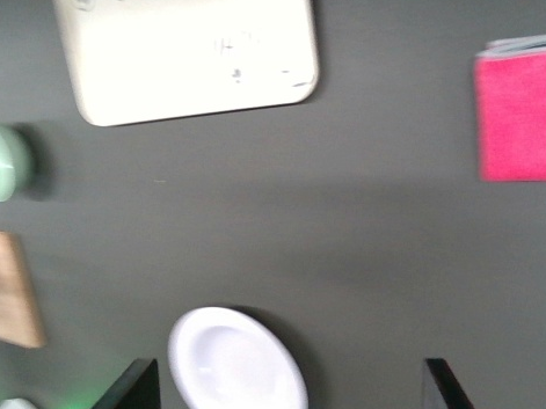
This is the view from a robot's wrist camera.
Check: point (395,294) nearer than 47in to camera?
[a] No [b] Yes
[b]
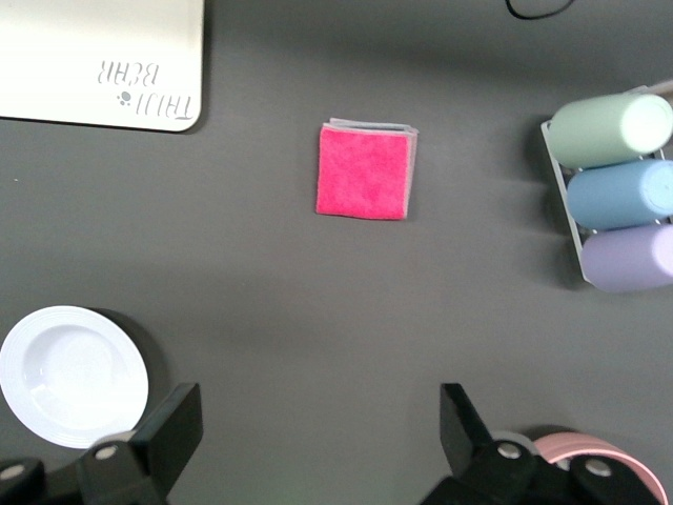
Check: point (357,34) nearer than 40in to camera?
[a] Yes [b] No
[a]
